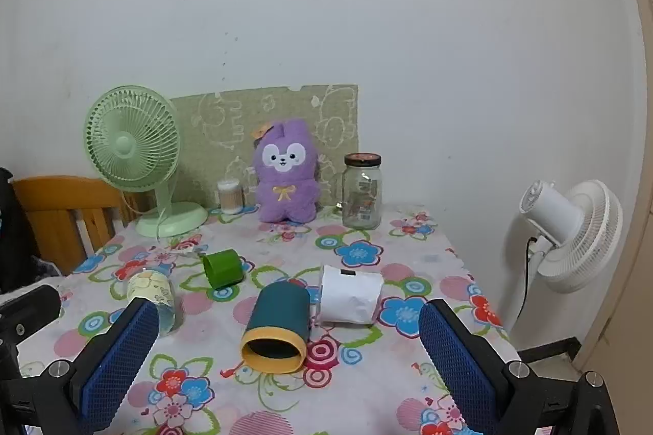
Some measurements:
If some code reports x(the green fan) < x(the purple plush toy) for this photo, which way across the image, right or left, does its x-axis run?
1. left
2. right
2
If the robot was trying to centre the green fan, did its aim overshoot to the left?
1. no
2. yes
1
